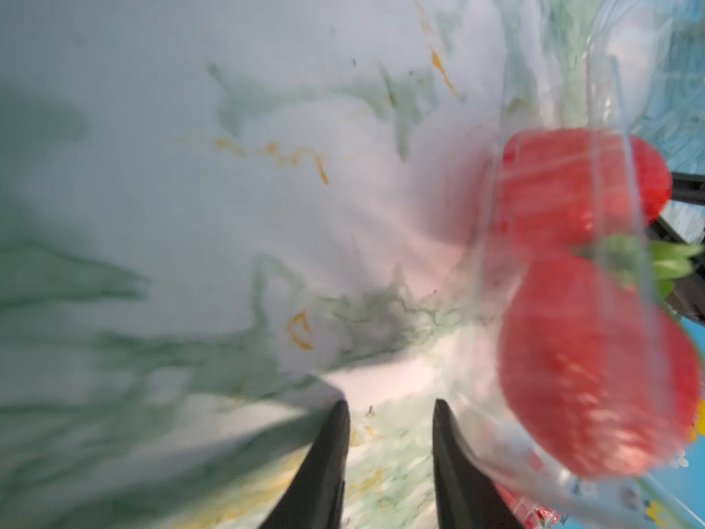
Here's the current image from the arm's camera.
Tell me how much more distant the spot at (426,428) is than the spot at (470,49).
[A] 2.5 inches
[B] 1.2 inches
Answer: [A]
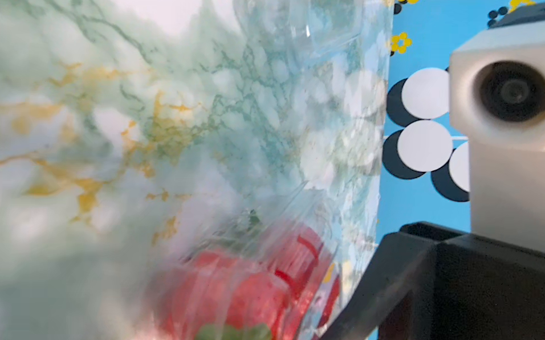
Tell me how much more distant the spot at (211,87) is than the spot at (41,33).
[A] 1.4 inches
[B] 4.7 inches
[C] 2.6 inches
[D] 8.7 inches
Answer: [C]
